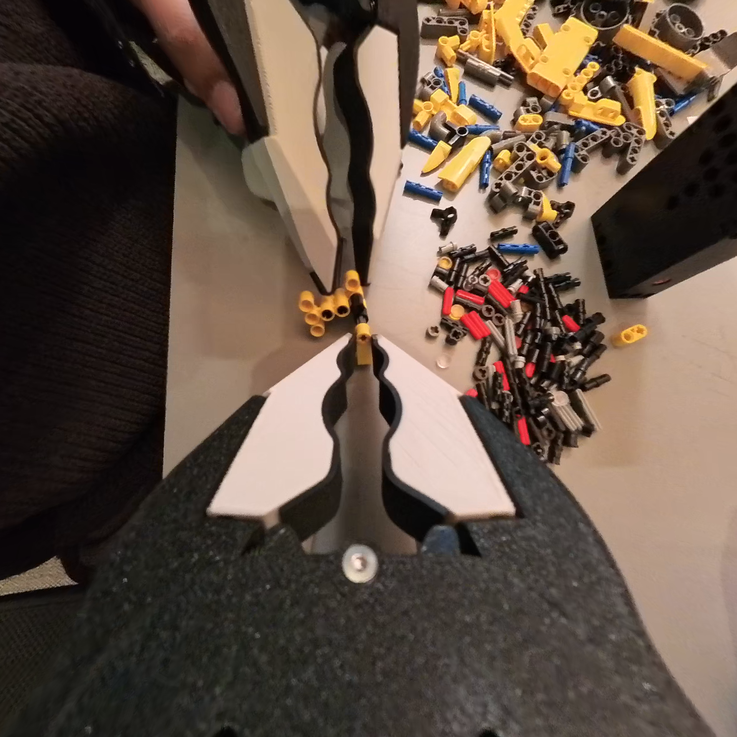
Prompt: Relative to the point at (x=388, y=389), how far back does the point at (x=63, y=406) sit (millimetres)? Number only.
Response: 50

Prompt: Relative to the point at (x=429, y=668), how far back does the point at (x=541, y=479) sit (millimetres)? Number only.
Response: 30

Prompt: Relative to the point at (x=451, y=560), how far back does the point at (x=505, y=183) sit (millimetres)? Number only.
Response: 132

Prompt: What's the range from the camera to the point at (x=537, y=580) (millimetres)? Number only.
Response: 54

